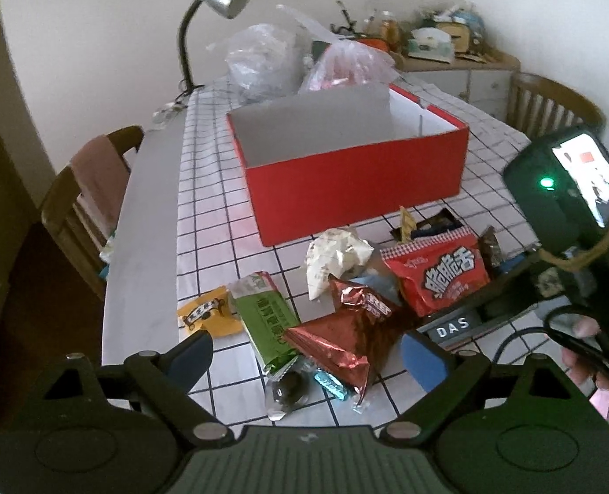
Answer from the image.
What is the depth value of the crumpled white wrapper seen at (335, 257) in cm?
30.8cm
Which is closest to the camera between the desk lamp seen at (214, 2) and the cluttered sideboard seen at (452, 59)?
the desk lamp
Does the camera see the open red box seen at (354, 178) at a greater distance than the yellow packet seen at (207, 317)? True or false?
true
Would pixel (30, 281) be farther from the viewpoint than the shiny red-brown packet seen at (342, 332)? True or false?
true
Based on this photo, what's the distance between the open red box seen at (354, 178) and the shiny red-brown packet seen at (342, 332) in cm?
18.5cm
